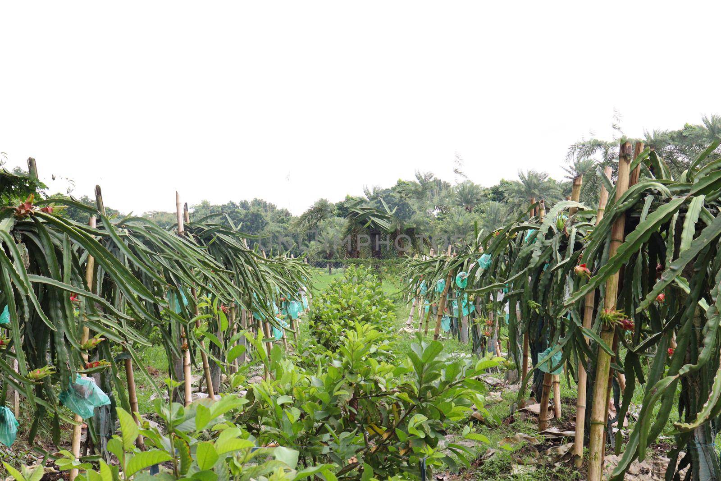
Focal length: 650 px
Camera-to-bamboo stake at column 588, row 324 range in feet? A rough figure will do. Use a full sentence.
The photo places the bamboo stake at column 588, row 324 at a depth of 15 ft.

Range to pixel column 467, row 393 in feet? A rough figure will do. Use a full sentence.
From the lens, pixel column 467, row 393 is about 13 ft away.

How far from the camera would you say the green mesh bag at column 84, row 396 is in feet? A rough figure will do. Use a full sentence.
The green mesh bag at column 84, row 396 is at a depth of 13 ft.

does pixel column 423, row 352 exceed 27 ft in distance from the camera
No

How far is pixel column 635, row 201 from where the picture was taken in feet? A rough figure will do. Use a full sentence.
Seen from the camera, pixel column 635, row 201 lies at a depth of 13 ft.

